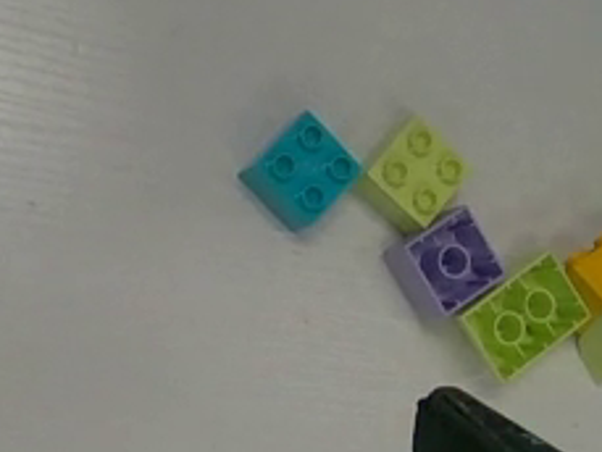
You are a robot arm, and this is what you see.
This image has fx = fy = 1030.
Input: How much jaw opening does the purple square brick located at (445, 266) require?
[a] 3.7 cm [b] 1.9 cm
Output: a
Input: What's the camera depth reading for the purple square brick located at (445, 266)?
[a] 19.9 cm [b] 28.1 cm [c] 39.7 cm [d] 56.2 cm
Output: c
